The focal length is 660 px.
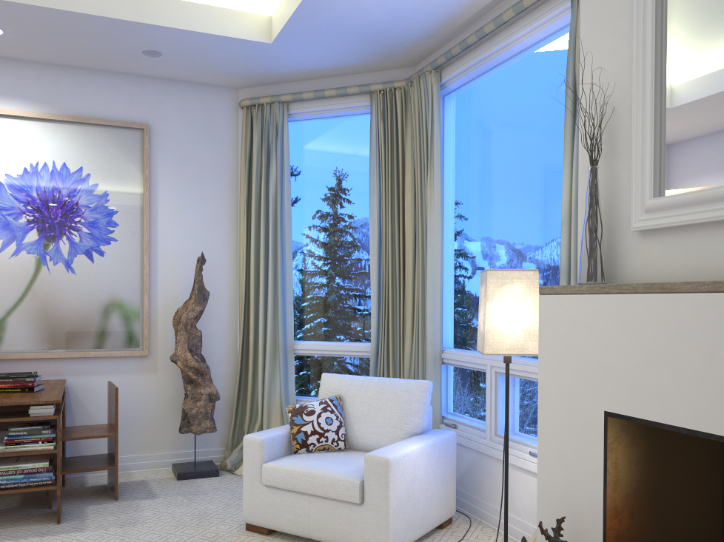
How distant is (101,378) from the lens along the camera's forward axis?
13.2ft

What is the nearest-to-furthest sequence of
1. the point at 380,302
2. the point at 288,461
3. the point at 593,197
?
the point at 593,197 → the point at 288,461 → the point at 380,302

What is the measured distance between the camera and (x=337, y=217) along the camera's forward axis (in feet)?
13.9

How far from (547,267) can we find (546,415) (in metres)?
1.05

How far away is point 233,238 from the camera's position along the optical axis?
4.39 meters

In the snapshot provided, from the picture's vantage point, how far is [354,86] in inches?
160

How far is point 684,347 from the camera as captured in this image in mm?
1572

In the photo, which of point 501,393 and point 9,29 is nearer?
point 501,393

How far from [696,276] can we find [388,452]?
146cm

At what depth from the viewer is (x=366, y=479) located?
2663 millimetres

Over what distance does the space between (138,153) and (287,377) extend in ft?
5.57

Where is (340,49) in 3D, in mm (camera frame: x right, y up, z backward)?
(-119, 1242, -3770)

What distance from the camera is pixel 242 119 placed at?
4.38 m

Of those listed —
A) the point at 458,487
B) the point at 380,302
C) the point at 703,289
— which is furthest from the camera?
the point at 380,302

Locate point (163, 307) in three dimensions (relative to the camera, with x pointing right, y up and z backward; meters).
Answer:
(-1.27, -0.23, -4.20)

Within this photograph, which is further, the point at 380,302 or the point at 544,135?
the point at 380,302

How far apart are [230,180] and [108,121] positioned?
2.68ft

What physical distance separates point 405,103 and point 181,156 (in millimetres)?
1486

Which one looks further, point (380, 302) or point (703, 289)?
point (380, 302)

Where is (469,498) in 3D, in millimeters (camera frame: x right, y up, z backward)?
(552, -1163, -3294)

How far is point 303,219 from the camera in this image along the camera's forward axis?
14.2 feet

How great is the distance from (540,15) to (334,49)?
4.16 ft

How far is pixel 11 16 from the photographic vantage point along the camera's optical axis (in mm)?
3362
